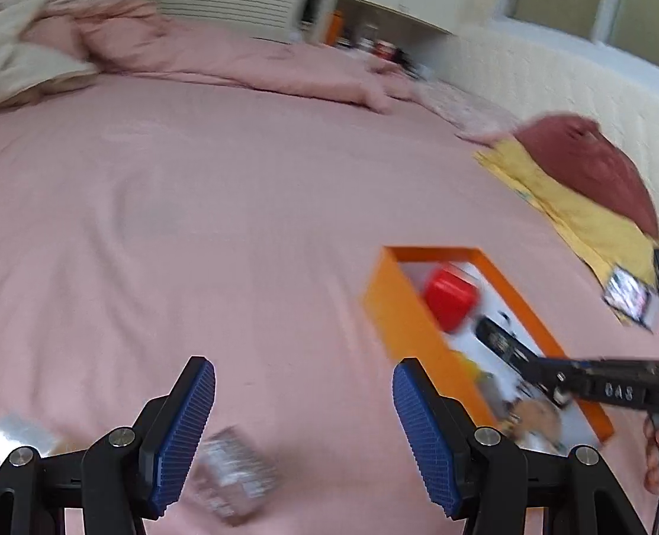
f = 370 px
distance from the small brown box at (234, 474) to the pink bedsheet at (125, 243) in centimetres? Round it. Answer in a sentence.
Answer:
The 3D distance between the small brown box at (234, 474) and the pink bedsheet at (125, 243) comes to 26 cm.
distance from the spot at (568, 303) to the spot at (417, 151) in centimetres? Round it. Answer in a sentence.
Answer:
The 3D distance between the spot at (568, 303) and the spot at (417, 151) comes to 50 cm.
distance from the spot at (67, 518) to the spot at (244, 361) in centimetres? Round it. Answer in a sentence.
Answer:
The 3D distance between the spot at (67, 518) and the spot at (244, 361) comes to 17 cm.
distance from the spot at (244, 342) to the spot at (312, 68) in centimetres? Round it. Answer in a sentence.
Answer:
The 3D distance between the spot at (244, 342) and the spot at (312, 68) comes to 94 cm.
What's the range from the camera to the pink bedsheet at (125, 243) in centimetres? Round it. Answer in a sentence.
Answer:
The estimated depth of the pink bedsheet at (125, 243) from the camera is 31 cm.
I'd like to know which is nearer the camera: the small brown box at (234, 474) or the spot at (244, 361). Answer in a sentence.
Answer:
Looking at the small brown box at (234, 474) and the spot at (244, 361), what sits nearer the lens is the small brown box at (234, 474).
